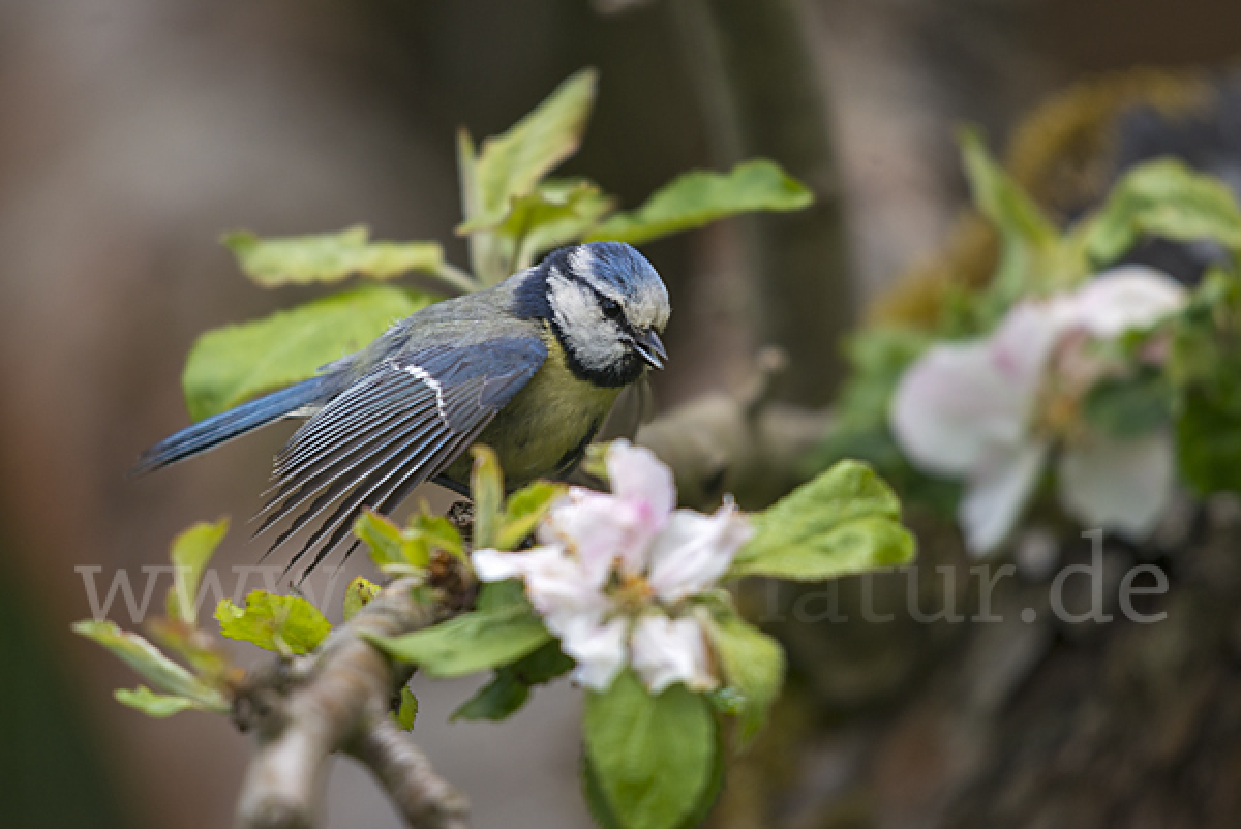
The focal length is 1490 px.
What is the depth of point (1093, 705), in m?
0.348
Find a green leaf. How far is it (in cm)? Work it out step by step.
Location: (288, 346)
Edge pixels: (185, 387), (425, 294)
Size in pixels = √((425 - 185)² + (387 - 294)²) = 257 px
True size ≈ 4.2 cm
Depth = focal length · true size / size in pixels = 1490 · 4.2 / 257 = 24.4 cm
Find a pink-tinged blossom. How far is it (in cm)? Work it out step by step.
Location: (1039, 412)
Edge pixels: (944, 476), (1186, 296)
Size in pixels = √((1186 - 944)² + (476 - 296)²) = 302 px
True size ≈ 6.2 cm
Depth = focal length · true size / size in pixels = 1490 · 6.2 / 302 = 30.6 cm
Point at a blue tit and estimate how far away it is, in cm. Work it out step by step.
Location: (453, 391)
Edge pixels: (135, 470), (664, 300)
Size in pixels = √((664 - 135)² + (470 - 300)²) = 556 px
True size ≈ 8.8 cm
Depth = focal length · true size / size in pixels = 1490 · 8.8 / 556 = 23.6 cm
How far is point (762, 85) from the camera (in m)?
0.341
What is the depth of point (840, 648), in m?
0.369
